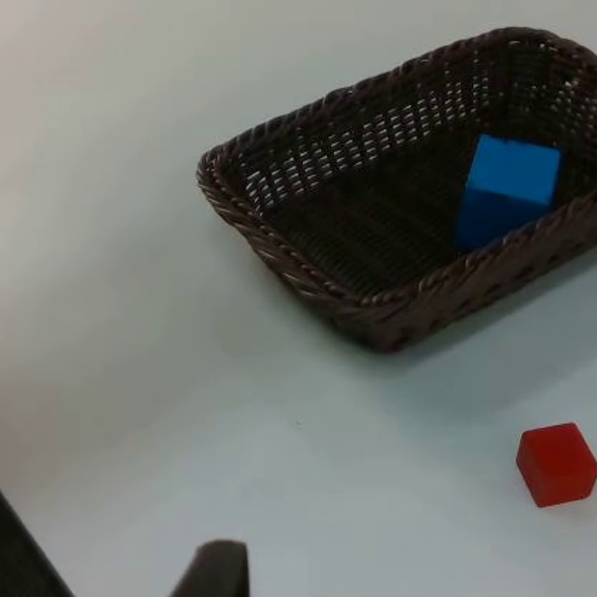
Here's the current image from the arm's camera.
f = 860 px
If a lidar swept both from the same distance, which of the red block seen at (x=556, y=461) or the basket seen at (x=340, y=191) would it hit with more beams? The basket.
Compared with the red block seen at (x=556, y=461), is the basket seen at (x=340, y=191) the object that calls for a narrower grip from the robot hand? No.
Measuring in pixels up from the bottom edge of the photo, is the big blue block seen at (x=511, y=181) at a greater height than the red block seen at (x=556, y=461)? Yes.
